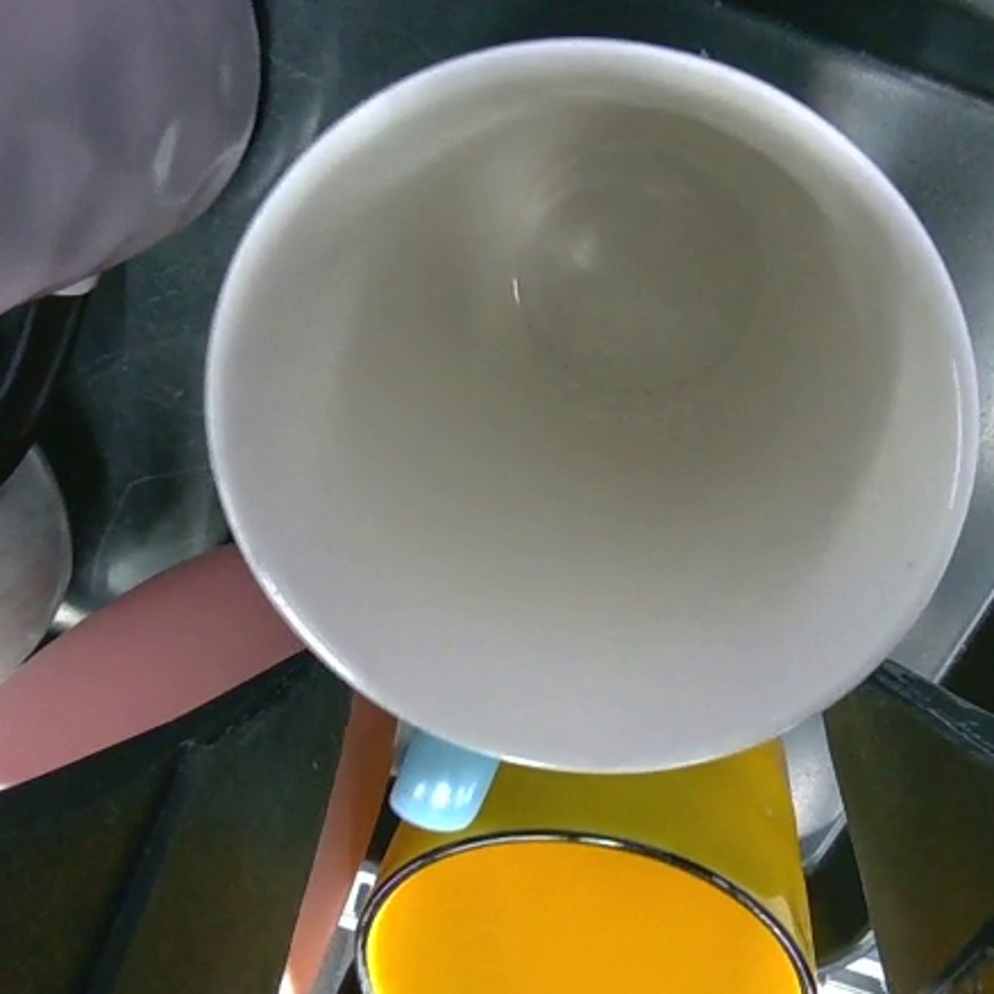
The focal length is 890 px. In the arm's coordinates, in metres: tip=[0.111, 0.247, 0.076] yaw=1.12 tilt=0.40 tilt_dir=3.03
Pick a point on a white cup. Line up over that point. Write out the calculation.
White cup: at (593, 402)
Going straight down, the gripper lands at: (628, 496)
Error right in the image ≈ -0.005 m
Error up in the image ≈ 0.030 m
Image right, in the arm's axes = (cos(yaw), sin(yaw)) = (cos(1.12), sin(1.12)) = (0.436, 0.900)
Image up, in the arm's axes = (-sin(yaw), cos(yaw)) = (-0.900, 0.436)
Move = error right * image right + error up * image up = -0.005 * (0.436, 0.900) + 0.030 * (-0.900, 0.436) = (-0.029, 0.009) m
Target = tip + move = (0.111, 0.247) + (-0.029, 0.009) = (0.082, 0.256) m
Distance to move = sqrt((-0.029)^2 + 0.009^2) = 0.030 m
Lined up before the move (within 0.02 m)? 0.030 >= 0.02, so no
